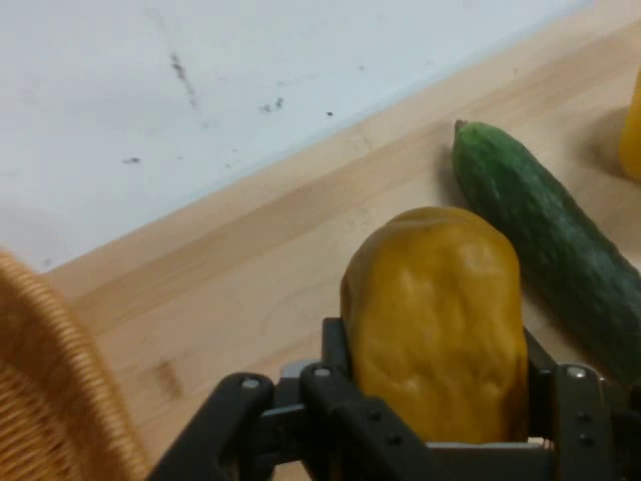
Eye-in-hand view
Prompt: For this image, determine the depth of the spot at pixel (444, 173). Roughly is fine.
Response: Roughly 32 cm

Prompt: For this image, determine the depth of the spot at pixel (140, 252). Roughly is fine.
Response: Roughly 32 cm

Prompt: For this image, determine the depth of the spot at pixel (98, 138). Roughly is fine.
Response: Roughly 33 cm

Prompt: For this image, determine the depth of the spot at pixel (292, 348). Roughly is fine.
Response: Roughly 30 cm

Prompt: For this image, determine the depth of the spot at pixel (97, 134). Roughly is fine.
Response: Roughly 34 cm

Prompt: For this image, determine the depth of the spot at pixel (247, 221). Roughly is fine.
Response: Roughly 32 cm

